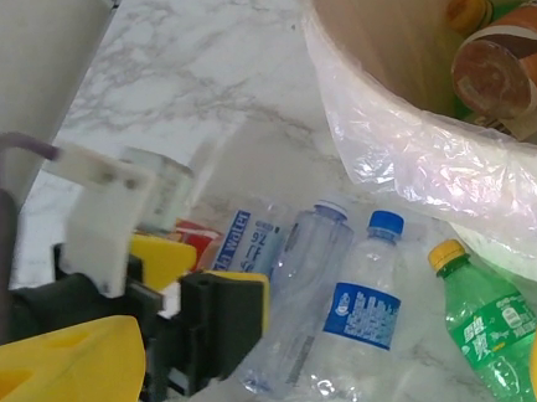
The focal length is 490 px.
If the orange-brown bottle @ (515, 61) were pushed sideways toward the image's middle, would it go left or right?
left

With pixel x growing to the right, is the orange-brown bottle @ (515, 61)'s x-coordinate larger or smaller than the gripper's in the camera image?
larger

